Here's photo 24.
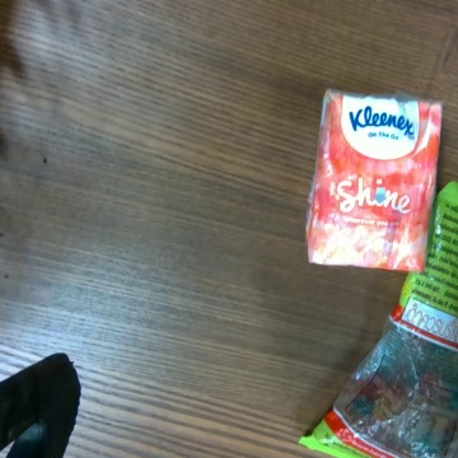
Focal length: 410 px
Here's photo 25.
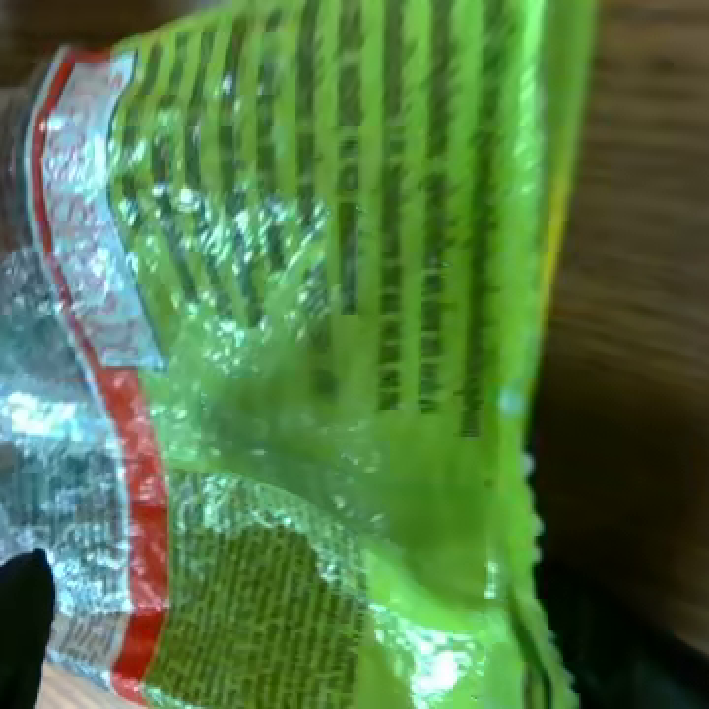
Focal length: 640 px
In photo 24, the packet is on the right.
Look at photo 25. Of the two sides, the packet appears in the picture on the left.
